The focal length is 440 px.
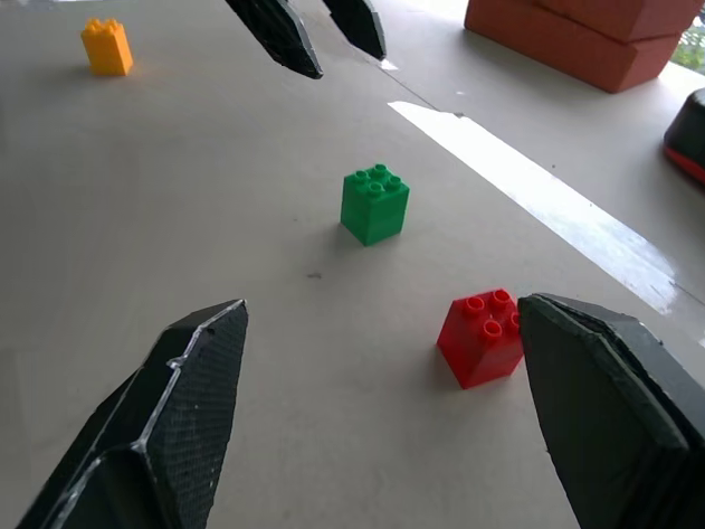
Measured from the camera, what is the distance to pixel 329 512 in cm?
16.9

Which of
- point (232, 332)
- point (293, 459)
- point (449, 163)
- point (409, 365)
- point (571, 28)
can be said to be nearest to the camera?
point (232, 332)

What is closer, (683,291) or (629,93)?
(683,291)

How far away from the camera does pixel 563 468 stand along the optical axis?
0.257 ft

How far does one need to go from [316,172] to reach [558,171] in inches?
7.93

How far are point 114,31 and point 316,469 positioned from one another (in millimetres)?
417

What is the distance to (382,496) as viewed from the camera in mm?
175

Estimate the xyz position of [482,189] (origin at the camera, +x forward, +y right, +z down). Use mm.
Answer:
(335, 98, -57)

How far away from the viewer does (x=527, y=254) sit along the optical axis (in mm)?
286

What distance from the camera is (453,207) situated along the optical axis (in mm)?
315

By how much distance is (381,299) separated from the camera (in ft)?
0.812

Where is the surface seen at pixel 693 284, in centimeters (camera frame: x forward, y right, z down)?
(27.8, 21.5, 1.3)

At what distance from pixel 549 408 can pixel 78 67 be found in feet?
1.650

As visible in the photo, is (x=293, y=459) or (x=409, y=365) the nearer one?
(x=293, y=459)

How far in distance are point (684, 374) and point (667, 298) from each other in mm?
250

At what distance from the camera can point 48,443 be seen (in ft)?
0.589

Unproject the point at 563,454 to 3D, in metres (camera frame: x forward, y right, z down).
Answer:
(0.078, 0.038, 0.034)

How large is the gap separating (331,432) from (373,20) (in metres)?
0.224

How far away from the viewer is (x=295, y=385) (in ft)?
0.679

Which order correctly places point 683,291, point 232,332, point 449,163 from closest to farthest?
point 232,332 → point 683,291 → point 449,163

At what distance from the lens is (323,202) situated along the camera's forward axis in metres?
0.303

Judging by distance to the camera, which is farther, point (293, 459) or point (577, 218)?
point (577, 218)

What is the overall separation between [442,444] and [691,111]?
0.371 meters
